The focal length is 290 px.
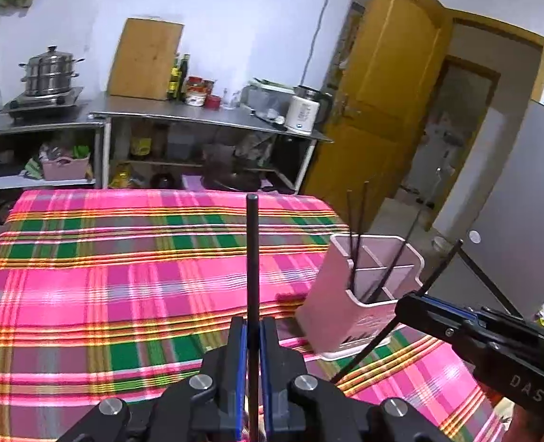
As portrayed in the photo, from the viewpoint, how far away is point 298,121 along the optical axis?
1.403 metres

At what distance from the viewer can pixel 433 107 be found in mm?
3131

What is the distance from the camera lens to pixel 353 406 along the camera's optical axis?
0.066m

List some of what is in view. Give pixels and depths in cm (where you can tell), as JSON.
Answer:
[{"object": "black chopstick", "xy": [252, 274]}, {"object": "plaid tablecloth", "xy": [93, 298], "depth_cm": 32.4}]

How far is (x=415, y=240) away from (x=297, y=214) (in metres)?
2.359

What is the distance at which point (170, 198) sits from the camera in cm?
59.9

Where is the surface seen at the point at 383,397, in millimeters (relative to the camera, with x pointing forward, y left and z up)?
(323, -158, -236)

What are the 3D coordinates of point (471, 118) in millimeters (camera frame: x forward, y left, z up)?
(2883, -2530, 1355)

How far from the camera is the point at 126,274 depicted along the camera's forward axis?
37.9cm

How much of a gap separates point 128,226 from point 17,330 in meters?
0.277

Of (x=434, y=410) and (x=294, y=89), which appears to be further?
(x=294, y=89)

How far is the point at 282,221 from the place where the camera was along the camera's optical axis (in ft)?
2.162

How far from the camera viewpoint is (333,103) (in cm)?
154.1

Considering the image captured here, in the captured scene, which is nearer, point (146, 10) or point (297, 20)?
point (146, 10)

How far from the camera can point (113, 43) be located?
1.154 m

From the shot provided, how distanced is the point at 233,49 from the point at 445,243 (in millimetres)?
2683

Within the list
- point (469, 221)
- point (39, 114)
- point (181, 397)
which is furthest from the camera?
point (469, 221)

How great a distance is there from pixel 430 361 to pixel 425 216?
3417 mm
